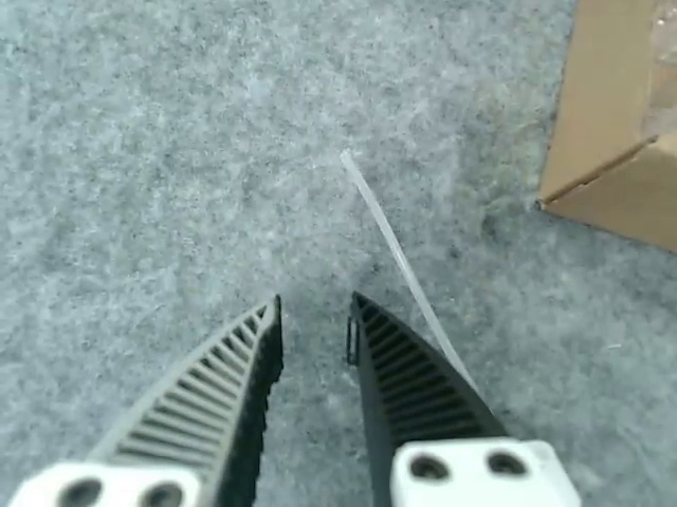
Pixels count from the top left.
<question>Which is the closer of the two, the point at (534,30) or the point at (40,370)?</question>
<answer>The point at (40,370)</answer>
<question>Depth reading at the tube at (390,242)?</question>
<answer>165 millimeters</answer>
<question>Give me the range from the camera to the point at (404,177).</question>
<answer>170 millimeters</answer>
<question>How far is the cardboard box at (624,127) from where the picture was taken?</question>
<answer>135 millimeters</answer>
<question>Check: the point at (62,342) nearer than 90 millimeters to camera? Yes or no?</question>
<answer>No</answer>
